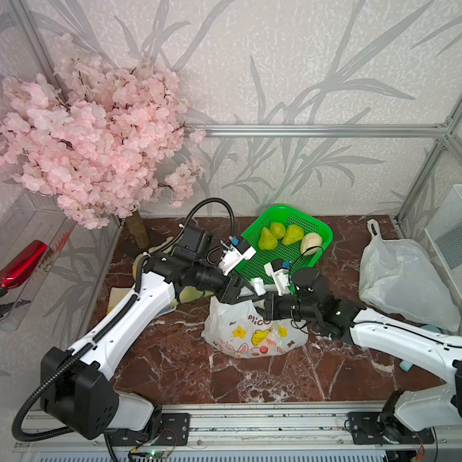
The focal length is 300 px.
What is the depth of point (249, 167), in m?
1.104
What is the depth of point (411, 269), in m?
0.986
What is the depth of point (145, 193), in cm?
91.4
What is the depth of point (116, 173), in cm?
78.4
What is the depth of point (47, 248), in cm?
67.0
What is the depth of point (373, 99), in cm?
91.0
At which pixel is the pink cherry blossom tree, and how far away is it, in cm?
(102, 141), 73.2 cm
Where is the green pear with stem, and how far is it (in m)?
(266, 242), 1.071 m
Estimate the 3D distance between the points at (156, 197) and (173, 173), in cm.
16.1
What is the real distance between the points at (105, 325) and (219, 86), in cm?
73.9
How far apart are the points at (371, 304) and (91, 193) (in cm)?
85.3
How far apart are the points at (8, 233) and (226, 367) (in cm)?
65.6
